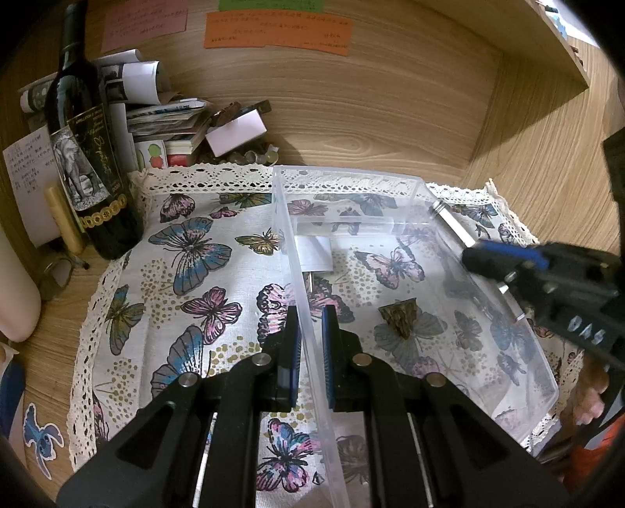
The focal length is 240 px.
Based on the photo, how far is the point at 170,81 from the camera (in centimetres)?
23.3

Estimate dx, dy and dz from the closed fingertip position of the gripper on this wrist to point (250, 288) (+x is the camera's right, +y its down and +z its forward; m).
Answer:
(-0.052, -0.004, 0.065)

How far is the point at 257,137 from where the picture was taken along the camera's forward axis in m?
0.273

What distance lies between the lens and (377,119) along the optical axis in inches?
13.64

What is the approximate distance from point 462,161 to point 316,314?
1.526ft

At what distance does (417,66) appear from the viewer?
0.913 feet

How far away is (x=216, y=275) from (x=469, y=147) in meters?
0.522

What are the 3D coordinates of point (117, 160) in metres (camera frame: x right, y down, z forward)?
(-0.197, -0.093, 0.169)

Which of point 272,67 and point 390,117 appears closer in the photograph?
point 272,67

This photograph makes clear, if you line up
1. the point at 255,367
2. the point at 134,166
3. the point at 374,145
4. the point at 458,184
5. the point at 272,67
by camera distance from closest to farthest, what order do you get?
the point at 255,367 < the point at 134,166 < the point at 272,67 < the point at 374,145 < the point at 458,184

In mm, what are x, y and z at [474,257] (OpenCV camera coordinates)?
(104, 3, 130)

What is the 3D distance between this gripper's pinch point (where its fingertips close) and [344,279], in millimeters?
95

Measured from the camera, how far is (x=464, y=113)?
1.120ft

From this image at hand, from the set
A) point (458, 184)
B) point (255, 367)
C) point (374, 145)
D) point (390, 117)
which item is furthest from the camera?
point (458, 184)

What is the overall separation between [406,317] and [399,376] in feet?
0.421

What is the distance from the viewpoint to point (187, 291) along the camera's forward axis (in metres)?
0.184

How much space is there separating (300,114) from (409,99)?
0.619 ft

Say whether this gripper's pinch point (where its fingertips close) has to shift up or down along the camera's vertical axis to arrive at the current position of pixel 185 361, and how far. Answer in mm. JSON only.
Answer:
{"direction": "down", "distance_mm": 43}

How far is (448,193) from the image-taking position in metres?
0.371

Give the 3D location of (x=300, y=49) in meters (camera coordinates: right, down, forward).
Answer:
(-0.017, -0.285, 0.248)

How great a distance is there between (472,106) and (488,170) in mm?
136

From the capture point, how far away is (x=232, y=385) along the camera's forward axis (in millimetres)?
63

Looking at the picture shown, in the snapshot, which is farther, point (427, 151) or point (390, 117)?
point (427, 151)

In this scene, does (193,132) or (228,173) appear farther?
(228,173)

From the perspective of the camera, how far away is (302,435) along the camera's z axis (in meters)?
0.121

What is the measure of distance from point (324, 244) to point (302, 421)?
133 mm

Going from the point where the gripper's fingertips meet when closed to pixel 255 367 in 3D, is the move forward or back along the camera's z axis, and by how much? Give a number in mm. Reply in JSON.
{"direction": "back", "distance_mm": 57}
